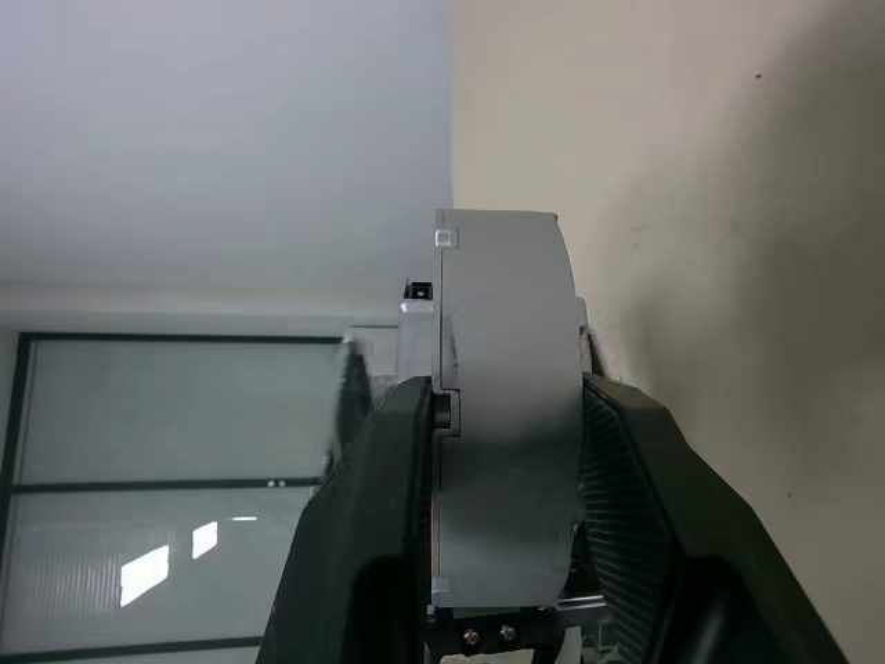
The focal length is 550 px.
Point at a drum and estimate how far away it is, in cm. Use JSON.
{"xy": [505, 389], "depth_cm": 8.7}
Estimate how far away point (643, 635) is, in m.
0.07
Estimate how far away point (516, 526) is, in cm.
9.2
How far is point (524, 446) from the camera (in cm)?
8.6
